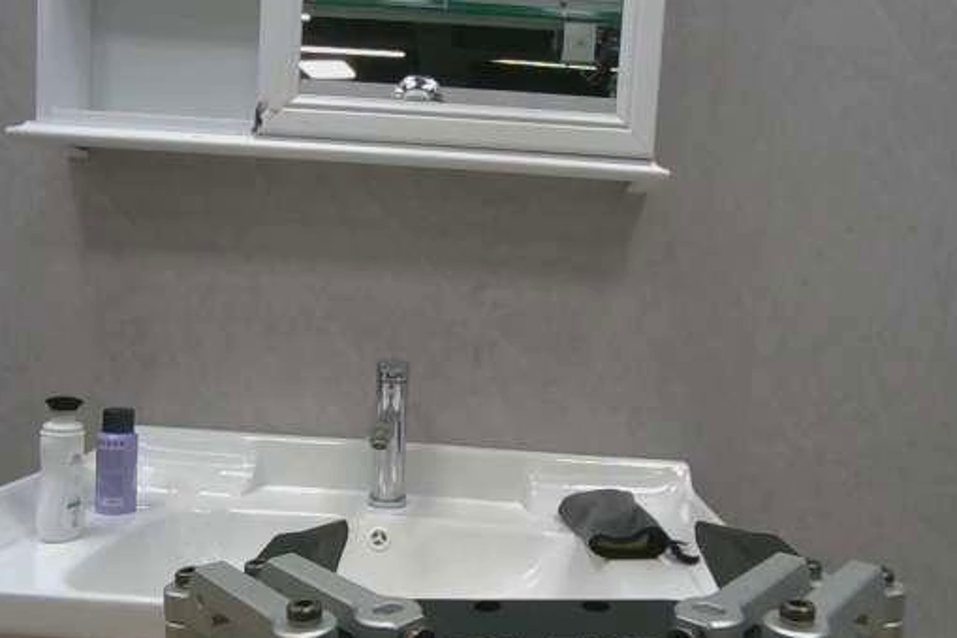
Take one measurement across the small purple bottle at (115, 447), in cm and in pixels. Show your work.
Physical span ≈ 11.9 cm
Opposite edges: (115, 409), (115, 516)
Span in the image = 516 − 409 = 107 px
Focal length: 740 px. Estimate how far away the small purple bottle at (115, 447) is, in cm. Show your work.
Distance from the camera = focal length × physical span ÷ span in the image = 740 × 11.9 ÷ 107 = 82.3 cm
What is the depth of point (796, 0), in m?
0.91
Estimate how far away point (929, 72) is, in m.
0.92
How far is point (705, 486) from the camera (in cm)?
97.9
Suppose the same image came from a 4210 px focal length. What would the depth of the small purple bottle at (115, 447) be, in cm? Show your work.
Distance from the camera = focal length × physical span ÷ span in the image = 4210 × 11.9 ÷ 107 = 468.2 cm
